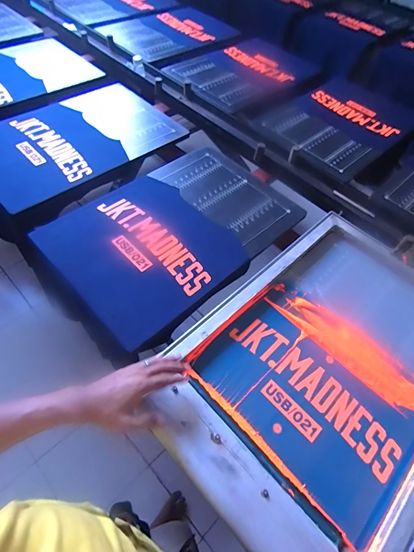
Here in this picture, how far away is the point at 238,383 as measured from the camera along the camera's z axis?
58.9 centimetres

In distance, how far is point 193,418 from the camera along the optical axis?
51.6 cm

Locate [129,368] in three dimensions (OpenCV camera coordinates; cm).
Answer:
(-12.6, 15.0, 50.9)

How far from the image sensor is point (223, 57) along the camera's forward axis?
1335mm

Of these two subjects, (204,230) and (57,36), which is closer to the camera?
(204,230)

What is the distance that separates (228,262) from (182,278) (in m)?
0.116

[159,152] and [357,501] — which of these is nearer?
[357,501]

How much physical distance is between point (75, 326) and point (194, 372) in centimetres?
112.0

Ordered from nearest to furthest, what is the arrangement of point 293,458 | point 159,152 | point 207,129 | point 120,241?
point 293,458, point 120,241, point 159,152, point 207,129

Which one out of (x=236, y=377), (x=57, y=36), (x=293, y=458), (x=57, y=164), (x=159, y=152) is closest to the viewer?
(x=293, y=458)

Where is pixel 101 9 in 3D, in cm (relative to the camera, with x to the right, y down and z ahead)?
(-46.4, -116.8, 137.8)

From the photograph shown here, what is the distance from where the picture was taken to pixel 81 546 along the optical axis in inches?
12.05

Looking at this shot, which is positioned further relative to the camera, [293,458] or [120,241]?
[120,241]

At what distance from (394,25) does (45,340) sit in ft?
7.862

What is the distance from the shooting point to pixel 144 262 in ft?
2.359

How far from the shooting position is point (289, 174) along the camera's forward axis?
944mm

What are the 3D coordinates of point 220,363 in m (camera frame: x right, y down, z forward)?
(0.027, 0.170, 0.609)

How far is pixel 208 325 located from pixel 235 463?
238mm

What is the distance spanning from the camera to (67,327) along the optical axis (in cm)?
151.1

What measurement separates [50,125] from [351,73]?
148.4 centimetres

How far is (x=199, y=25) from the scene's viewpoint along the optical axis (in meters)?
1.425

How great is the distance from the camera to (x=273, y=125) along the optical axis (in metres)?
1.100

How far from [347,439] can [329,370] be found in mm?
121
